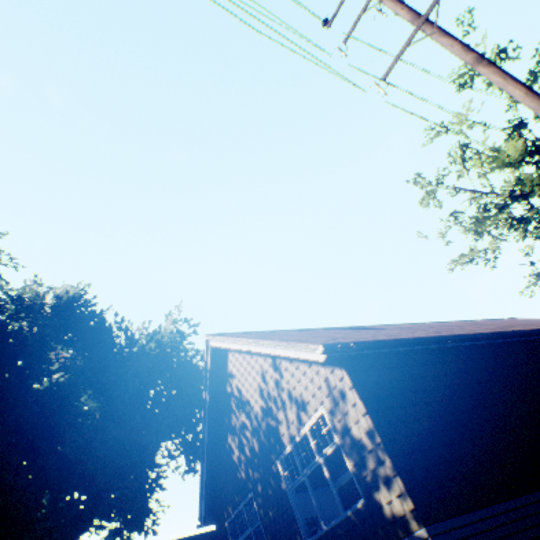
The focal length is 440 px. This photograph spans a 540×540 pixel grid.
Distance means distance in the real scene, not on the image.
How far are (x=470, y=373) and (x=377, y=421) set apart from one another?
10.6 feet

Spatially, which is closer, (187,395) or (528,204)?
(528,204)

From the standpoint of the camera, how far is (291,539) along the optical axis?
10453 millimetres

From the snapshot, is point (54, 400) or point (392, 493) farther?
point (54, 400)

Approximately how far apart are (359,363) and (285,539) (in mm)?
5389

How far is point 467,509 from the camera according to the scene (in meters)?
7.43

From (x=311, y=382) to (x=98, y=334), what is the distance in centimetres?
2302

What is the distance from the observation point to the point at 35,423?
24.7 m

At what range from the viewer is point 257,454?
12207 millimetres

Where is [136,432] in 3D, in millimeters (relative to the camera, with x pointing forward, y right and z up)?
(30125, -9555, -11753)

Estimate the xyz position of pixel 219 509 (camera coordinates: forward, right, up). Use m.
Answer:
(14.82, -1.81, -8.50)

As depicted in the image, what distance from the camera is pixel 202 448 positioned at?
15.0 m

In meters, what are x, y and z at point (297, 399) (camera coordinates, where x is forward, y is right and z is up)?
(10.37, 0.64, -3.16)

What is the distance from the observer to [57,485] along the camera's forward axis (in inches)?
1088

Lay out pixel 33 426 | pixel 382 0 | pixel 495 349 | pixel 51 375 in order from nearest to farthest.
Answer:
pixel 382 0, pixel 495 349, pixel 33 426, pixel 51 375

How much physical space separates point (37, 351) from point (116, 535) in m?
16.9

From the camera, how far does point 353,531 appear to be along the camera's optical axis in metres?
8.41

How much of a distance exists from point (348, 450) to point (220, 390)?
23.1 feet

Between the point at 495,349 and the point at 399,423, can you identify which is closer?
the point at 399,423

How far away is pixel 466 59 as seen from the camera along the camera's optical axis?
719 cm

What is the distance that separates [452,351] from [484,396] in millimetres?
1209

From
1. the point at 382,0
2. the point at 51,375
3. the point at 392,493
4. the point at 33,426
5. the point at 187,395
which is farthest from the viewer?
the point at 187,395

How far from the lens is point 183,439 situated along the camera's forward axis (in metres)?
29.8
